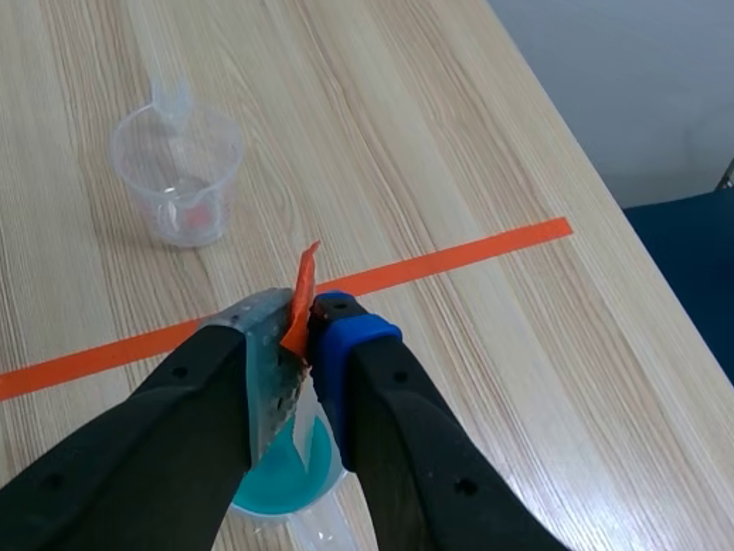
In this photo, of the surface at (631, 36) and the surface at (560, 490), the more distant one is the surface at (631, 36).
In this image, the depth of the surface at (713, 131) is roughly 1072 mm.
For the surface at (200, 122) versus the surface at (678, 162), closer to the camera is the surface at (200, 122).
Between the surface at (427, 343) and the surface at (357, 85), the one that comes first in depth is the surface at (427, 343).
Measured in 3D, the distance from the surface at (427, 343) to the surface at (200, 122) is 280 mm.
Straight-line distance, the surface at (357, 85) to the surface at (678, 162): 865 mm.
